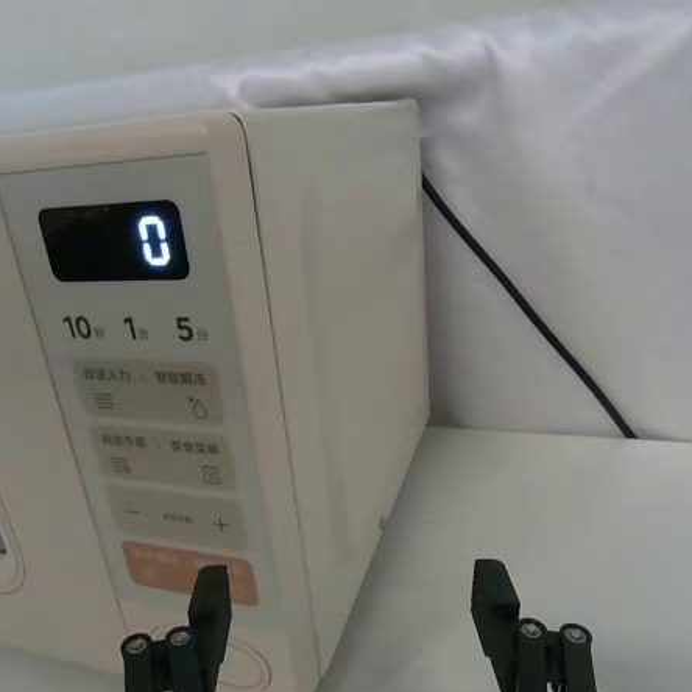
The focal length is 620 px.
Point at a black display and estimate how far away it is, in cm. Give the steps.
Position in the image: (123, 240)
Endpoints: (111, 205), (116, 280)
Apparent size = √((116 - 111)² + (280 - 205)²) = 75 px
Real size ≈ 2.3 cm
Distance = focal length × real size / apparent size = 620 × 2.3 / 75 = 19.0 cm
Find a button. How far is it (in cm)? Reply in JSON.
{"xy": [158, 568], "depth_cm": 24.6}
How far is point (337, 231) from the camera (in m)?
0.262
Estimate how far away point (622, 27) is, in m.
0.359
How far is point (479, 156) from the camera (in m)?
0.416
